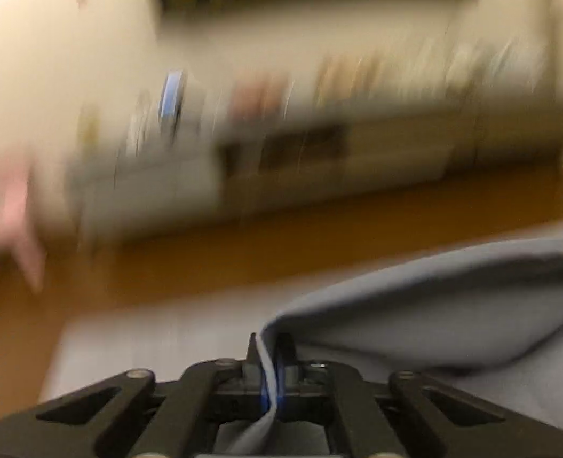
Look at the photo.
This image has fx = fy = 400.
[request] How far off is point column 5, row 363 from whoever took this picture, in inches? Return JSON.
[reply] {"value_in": 45.3}
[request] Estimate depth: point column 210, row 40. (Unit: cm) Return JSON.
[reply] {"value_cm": 150.9}
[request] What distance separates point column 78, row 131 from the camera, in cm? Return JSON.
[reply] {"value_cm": 163.3}
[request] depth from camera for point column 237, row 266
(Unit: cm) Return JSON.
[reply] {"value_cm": 143.8}
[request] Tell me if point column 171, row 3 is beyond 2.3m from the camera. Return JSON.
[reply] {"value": false}
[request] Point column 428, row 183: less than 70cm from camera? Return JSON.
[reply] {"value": false}
